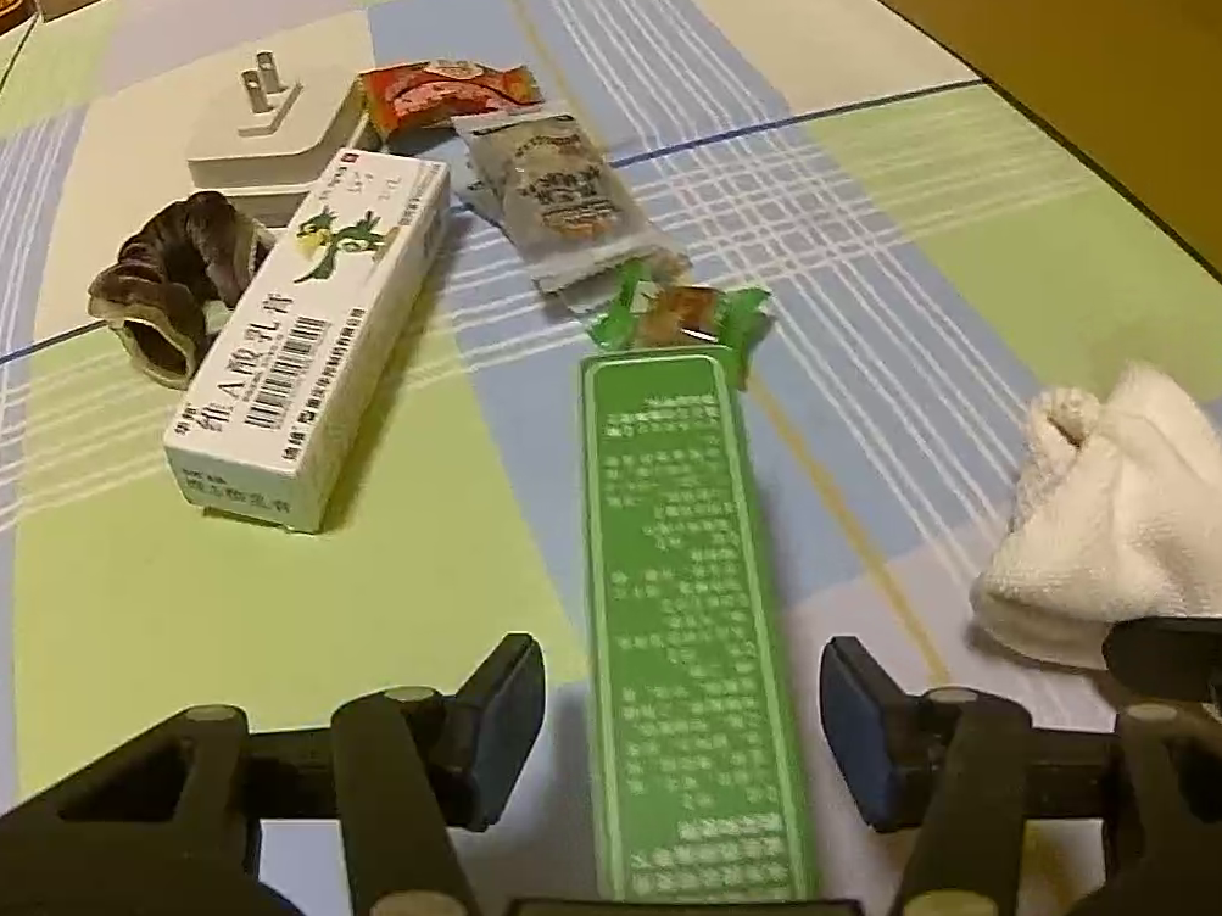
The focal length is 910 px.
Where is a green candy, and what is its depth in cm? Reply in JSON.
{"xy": [686, 314], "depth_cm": 24.3}
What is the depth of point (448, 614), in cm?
20.3
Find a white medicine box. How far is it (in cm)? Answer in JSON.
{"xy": [308, 357], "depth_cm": 21.7}
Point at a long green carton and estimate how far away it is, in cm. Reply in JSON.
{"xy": [696, 610], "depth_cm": 13.7}
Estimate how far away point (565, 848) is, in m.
0.17
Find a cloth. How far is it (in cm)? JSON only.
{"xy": [1134, 526], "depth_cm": 16.4}
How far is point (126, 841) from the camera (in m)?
0.06
